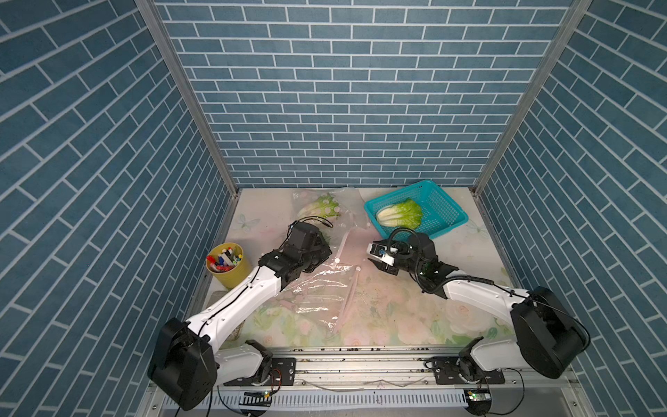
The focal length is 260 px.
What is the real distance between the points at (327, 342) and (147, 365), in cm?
51.1
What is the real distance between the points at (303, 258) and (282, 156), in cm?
62.1
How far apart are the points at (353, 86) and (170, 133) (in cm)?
62.6
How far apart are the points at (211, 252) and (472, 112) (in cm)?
106.6
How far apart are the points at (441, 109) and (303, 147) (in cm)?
56.4
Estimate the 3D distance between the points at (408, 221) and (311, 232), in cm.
53.1
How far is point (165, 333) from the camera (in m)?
0.411
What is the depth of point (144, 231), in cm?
71.6
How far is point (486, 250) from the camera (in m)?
1.031
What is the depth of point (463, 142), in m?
1.077
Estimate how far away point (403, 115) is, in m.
0.983
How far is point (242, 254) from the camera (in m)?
0.828
